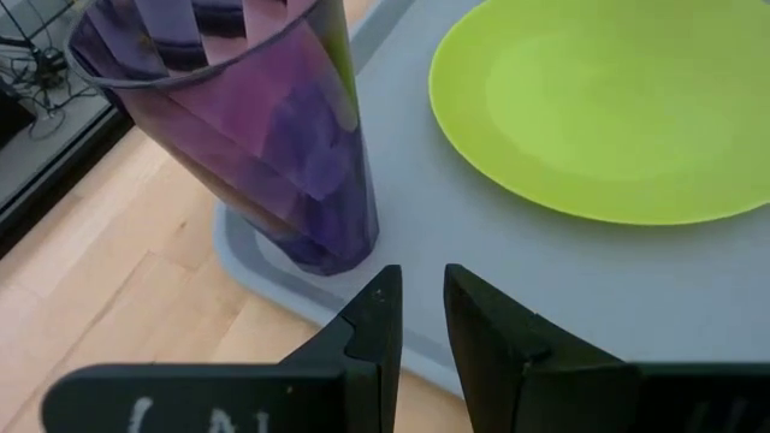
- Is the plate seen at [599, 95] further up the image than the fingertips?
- yes
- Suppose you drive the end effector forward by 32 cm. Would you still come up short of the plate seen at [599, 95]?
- no
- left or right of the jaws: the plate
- right
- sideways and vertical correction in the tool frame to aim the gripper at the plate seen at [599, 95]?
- right 13.9 cm, then up 4.5 cm
